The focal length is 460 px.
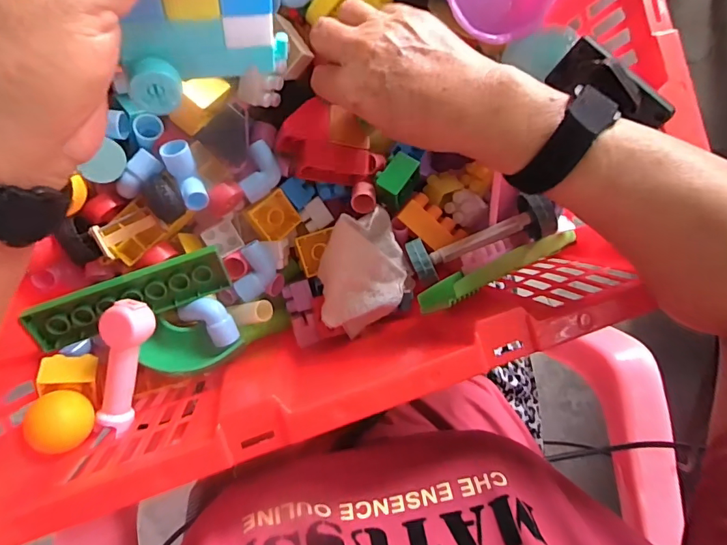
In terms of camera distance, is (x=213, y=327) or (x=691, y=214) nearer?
(x=691, y=214)

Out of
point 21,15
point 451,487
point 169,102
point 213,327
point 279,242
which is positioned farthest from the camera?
point 279,242

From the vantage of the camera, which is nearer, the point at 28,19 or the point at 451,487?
the point at 28,19

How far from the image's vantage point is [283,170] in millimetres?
350

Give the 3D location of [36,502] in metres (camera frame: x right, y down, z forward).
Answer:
(-0.170, 0.120, 0.238)

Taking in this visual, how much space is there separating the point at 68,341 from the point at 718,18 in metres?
1.38

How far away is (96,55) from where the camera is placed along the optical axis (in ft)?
0.55

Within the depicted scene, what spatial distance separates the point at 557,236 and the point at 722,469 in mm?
194

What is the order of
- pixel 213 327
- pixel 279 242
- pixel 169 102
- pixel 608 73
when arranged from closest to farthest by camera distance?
pixel 169 102, pixel 608 73, pixel 213 327, pixel 279 242

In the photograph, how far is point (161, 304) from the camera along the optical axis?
0.32 meters

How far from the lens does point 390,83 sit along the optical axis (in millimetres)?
259

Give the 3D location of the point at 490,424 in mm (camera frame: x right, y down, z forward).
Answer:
(121, 144, 433)

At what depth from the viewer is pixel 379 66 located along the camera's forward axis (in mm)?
261

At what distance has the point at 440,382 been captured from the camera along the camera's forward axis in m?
0.27

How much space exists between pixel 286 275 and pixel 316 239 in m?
0.05

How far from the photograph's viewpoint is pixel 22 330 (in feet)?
0.95

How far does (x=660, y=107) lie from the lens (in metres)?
0.26

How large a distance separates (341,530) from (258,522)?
5.1cm

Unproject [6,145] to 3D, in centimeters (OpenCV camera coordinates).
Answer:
(-13.0, -4.6, 16.6)

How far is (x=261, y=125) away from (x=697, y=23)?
1189mm

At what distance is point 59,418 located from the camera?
11.17 inches

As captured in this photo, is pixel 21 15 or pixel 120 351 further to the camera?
pixel 120 351

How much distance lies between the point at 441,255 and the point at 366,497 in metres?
0.18
